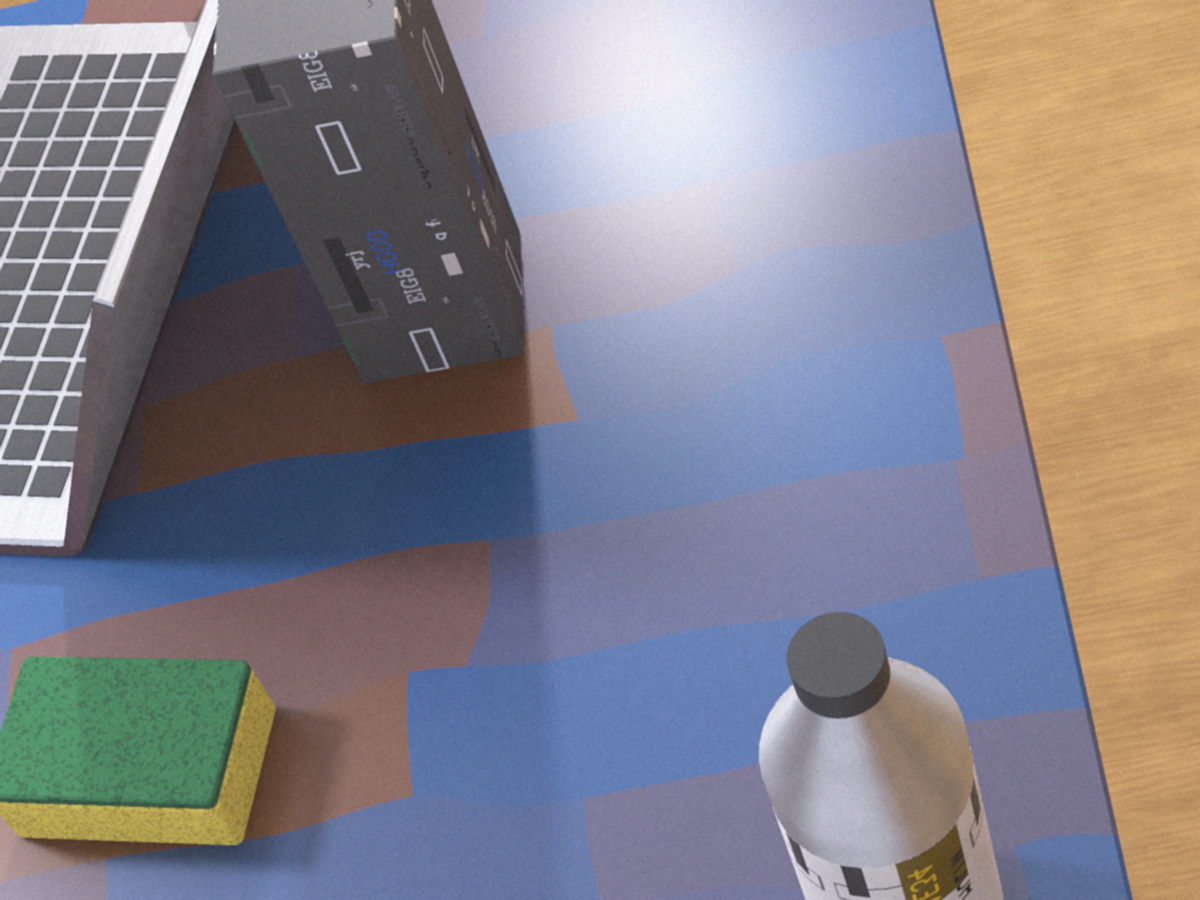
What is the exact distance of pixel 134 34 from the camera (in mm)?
1288

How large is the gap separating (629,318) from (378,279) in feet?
0.377

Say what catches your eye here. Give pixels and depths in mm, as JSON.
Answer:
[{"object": "box", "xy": [378, 176], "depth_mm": 1031}, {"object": "bottle", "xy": [873, 774], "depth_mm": 798}]

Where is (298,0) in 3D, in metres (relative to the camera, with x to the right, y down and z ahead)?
(-0.116, -0.173, 0.995)

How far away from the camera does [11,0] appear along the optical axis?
268.5 cm

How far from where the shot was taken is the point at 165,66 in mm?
1268

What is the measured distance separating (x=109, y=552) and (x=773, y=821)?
327mm

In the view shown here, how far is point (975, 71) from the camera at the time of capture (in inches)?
91.62

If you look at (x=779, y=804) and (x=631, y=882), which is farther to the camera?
(x=631, y=882)

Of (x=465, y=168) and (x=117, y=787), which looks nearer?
(x=117, y=787)

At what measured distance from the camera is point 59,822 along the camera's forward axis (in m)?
1.019

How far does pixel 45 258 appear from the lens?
121.0cm

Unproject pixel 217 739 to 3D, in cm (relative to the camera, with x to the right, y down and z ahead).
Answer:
(-14.8, 11.2, 100.0)

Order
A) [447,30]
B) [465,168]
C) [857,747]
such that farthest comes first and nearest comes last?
[447,30] > [465,168] > [857,747]

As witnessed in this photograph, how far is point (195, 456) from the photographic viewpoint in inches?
44.68

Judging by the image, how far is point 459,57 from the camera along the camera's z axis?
124.4 centimetres

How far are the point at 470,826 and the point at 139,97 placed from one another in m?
0.448

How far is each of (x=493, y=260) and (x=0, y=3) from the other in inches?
68.47
